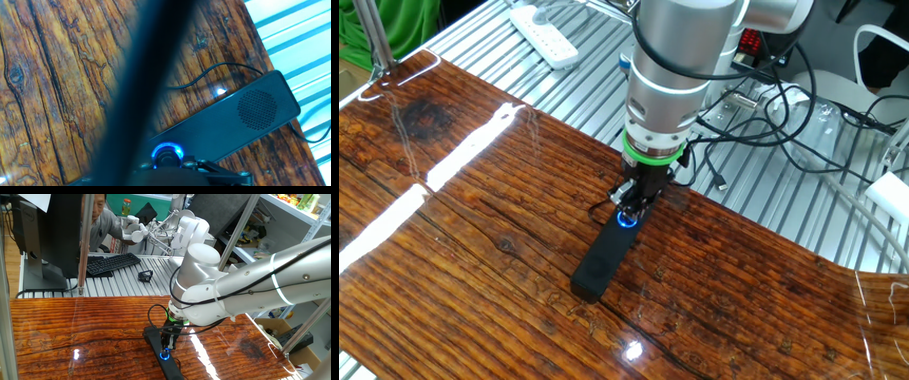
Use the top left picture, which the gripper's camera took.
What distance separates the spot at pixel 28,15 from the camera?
approximately 345 mm
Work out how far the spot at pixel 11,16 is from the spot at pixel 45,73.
approximately 91 mm
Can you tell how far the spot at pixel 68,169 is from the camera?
approximately 330 mm
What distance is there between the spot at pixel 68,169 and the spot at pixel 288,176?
approximately 284 mm
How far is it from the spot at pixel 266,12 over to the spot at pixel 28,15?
approximately 319 mm
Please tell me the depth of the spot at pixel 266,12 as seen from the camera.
approximately 350 mm
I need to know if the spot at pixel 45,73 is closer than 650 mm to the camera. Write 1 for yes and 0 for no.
1
